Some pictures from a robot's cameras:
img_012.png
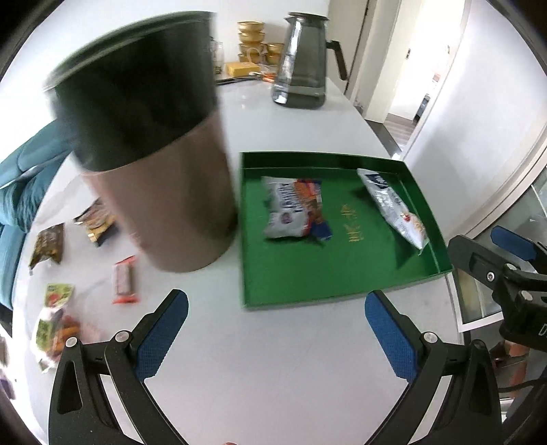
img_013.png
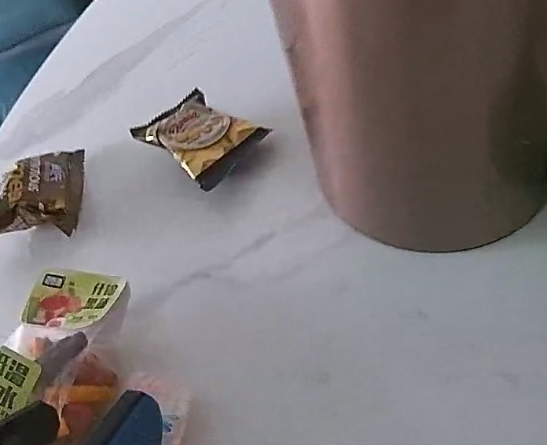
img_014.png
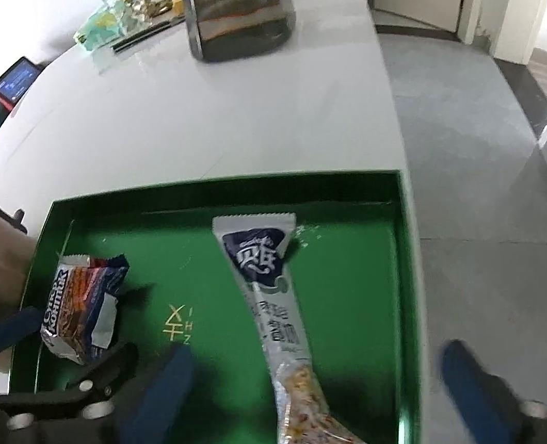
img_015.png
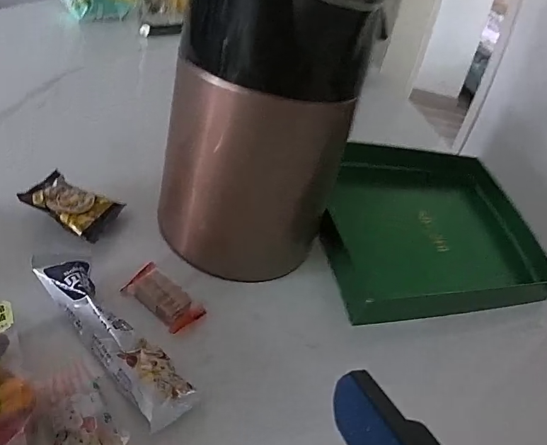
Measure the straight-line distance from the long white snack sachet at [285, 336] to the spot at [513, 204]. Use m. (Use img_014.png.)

1.246

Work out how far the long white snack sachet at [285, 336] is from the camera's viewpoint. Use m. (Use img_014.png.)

0.150

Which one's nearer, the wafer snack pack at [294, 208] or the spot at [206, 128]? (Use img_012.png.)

spot at [206, 128]

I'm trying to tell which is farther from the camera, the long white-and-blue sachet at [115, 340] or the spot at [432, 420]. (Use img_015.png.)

spot at [432, 420]

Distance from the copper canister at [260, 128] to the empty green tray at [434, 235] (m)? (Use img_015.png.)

0.286

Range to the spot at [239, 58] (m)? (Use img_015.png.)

0.244

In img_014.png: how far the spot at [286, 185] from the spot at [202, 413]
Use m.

0.155

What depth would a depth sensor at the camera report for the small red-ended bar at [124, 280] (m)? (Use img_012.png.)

0.208

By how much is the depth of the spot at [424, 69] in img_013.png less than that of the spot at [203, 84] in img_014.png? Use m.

0.185

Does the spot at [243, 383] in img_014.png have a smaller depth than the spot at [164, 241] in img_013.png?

Yes.

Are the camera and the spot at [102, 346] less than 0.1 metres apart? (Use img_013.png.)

No.

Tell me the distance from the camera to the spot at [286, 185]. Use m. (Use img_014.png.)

0.209

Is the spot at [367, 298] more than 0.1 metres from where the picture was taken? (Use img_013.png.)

Yes.

